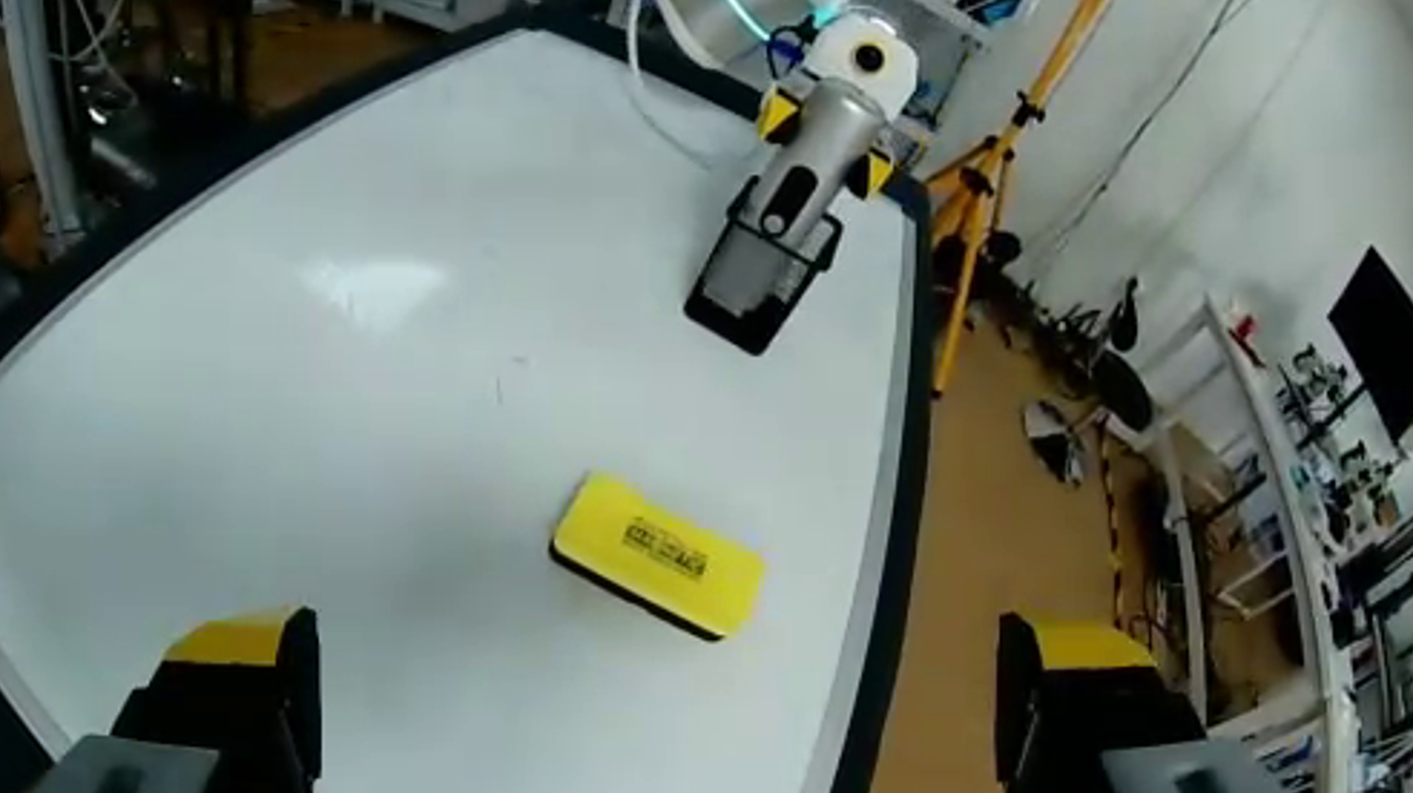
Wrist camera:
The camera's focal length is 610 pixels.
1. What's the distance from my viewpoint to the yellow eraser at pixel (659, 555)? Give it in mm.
Approx. 305 millimeters
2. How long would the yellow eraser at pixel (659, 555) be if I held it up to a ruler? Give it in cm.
Approx. 11.1 centimeters
